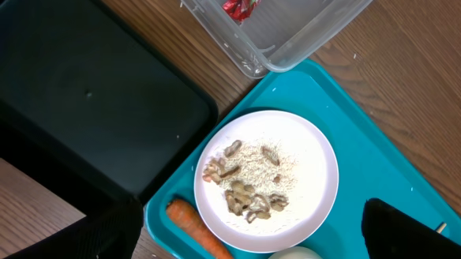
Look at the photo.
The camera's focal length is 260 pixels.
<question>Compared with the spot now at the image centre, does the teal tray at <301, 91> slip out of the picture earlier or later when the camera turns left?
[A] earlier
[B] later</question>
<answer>A</answer>
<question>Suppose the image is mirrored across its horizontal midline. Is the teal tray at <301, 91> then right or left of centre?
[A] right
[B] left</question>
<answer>A</answer>
